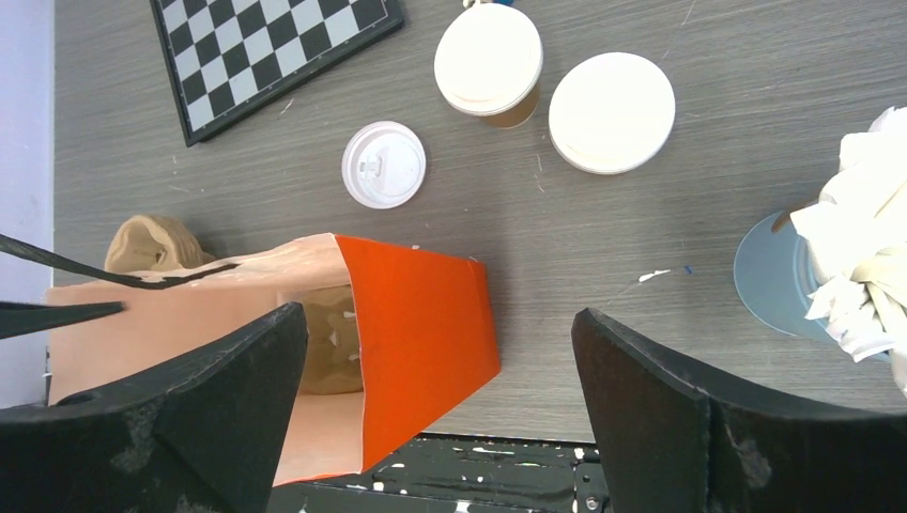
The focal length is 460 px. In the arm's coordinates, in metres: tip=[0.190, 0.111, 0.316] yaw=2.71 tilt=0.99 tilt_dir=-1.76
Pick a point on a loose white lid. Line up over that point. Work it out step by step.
Loose white lid: at (383, 162)
Going straight down, the gripper lands at: (555, 304)
Gap right in the image ≈ -0.175 m
Gap up in the image ≈ 0.151 m
Image right, in the arm's axes = (cos(yaw), sin(yaw)) = (cos(2.71), sin(2.71)) = (-0.908, 0.418)
Image up, in the arm's axes = (-sin(yaw), cos(yaw)) = (-0.418, -0.908)
Move = gap right · image right + gap up · image up = -0.175 · (-0.908, 0.418) + 0.151 · (-0.418, -0.908) = (0.096, -0.210) m
Target = tip + move = (0.190, 0.111) + (0.096, -0.210) = (0.286, -0.099) m
Length of the move = √(0.096² + (-0.210)²) = 0.231 m
Lined up to begin with (within 0.02 m)? 0.231 ≥ 0.02, so no
